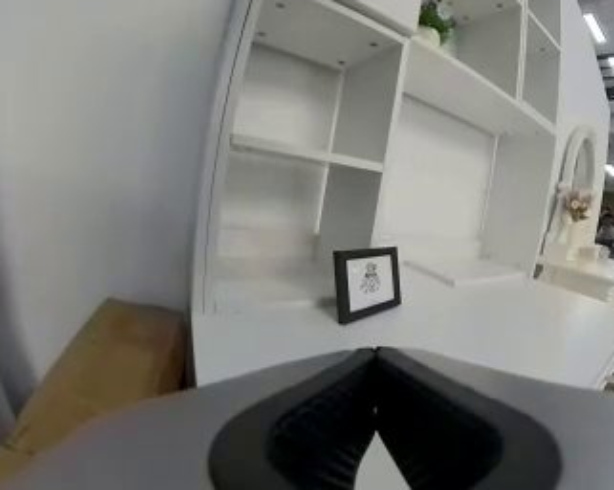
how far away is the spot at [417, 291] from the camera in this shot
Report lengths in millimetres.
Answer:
~608 millimetres
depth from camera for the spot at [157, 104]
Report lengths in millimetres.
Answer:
~533 millimetres
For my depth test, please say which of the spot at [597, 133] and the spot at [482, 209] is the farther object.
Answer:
The spot at [597, 133]
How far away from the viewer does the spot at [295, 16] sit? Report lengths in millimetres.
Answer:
~406 millimetres
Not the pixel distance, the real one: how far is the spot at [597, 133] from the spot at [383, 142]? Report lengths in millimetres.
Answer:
~2286 millimetres
